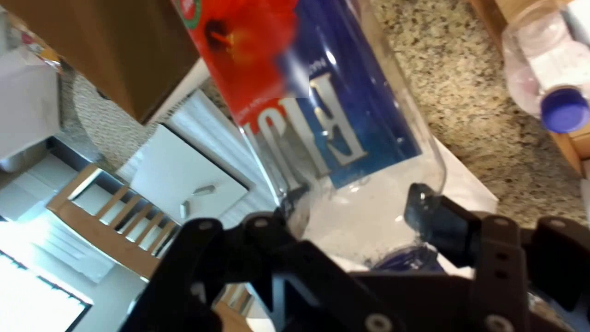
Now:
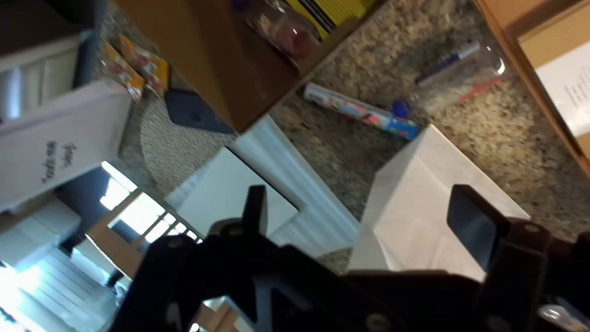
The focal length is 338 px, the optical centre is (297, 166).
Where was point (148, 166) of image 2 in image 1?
[92, 140]
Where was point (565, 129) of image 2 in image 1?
hidden
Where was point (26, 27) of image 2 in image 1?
out of view
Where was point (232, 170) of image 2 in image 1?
[175, 148]
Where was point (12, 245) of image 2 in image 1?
[12, 201]
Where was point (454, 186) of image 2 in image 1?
moved
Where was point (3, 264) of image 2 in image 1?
[5, 219]
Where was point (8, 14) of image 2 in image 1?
out of view
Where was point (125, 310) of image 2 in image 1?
on the gripper
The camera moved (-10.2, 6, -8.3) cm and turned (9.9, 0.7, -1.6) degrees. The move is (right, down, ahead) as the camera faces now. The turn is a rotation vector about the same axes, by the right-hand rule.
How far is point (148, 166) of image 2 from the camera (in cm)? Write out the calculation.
In image 1: (92, 140)
Lens distortion: small
Without the rotation = (92, 140) rotated by (-9.9, -0.7, 1.6) degrees = (86, 193)
Shift in x = 86 - 148 = -62 px
Pixels from centre = 86 - 297 = -211 px
Depth = (focal length * move right - pixels from centre * move ahead) / shift = (338 * (-10.2) - (-211) * (-8.3)) / (-62) = (-3447.6 - 1751.3) / (-62) = -5198.9 / (-62) = 83.9 cm
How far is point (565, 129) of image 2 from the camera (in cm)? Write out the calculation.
In image 1: hidden, so can't triangulate
Depth by eye ≈ 53.7 cm
